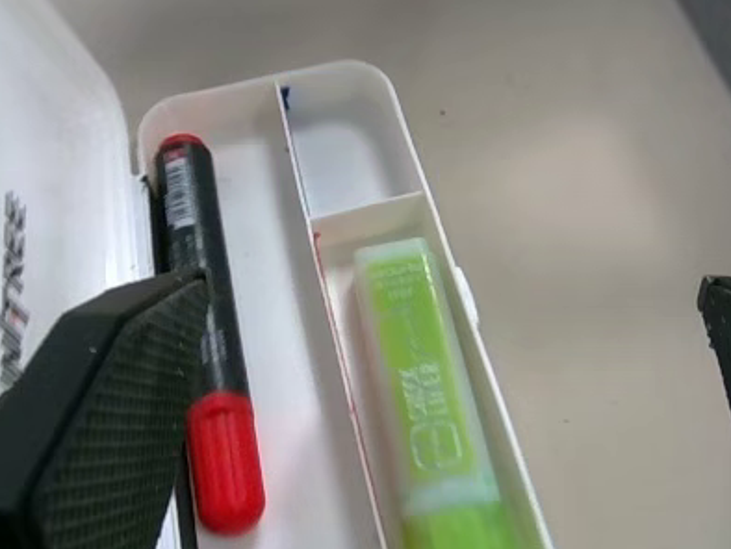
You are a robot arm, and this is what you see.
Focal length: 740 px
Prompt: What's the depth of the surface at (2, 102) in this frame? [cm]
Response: 16.3

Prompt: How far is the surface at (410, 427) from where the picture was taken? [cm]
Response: 17.6

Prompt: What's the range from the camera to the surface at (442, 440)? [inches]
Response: 6.8

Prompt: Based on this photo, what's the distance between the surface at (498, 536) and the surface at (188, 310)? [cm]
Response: 10.0

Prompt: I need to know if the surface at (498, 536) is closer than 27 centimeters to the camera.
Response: Yes.

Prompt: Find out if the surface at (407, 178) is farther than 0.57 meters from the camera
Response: No.

